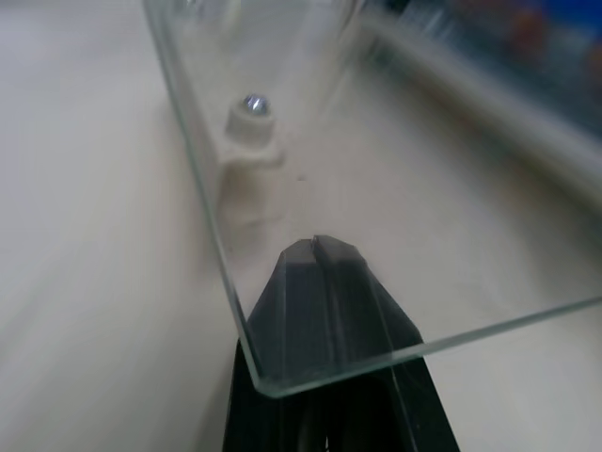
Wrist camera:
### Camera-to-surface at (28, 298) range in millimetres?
approx. 119 mm

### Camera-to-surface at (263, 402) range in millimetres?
approx. 57 mm

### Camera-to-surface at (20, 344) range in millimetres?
approx. 108 mm

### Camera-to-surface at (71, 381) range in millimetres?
approx. 101 mm

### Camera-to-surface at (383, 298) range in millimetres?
approx. 70 mm

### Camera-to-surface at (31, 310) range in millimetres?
approx. 116 mm

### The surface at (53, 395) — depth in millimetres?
approx. 99 mm

